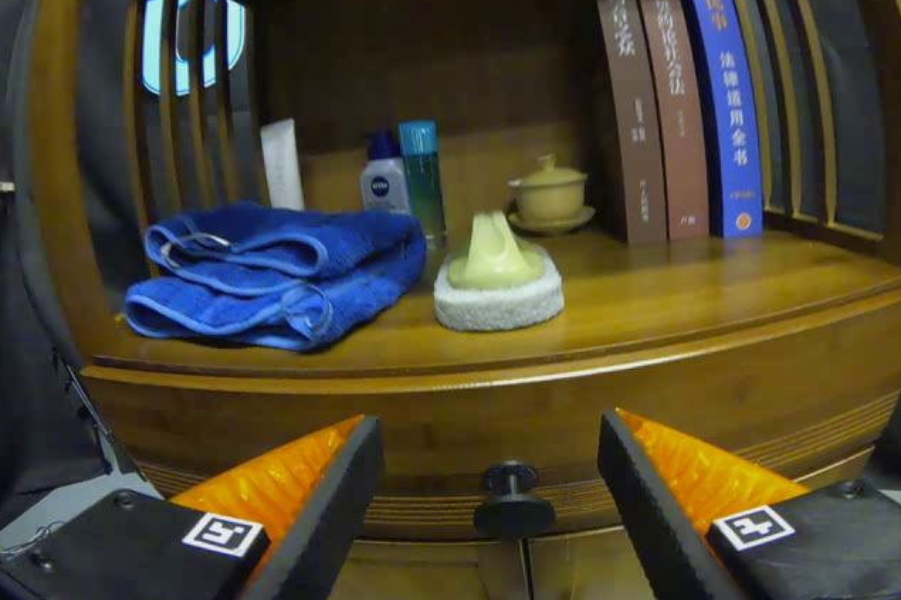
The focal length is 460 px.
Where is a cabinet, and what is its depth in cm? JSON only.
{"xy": [493, 416], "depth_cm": 19.4}
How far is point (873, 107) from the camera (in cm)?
24.2
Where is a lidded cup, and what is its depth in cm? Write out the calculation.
Location: (549, 193)
Opposite edges: (512, 195), (585, 195)
Size in pixels = 585 - 512 = 73 px
True size ≈ 7.1 cm
Depth = focal length · true size / size in pixels = 460 · 7.1 / 73 = 44.7 cm
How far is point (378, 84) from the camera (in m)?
0.510
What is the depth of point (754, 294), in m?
0.236
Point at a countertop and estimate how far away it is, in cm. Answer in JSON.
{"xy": [705, 302], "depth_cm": 23.7}
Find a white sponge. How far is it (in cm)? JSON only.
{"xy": [500, 302], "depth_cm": 23.8}
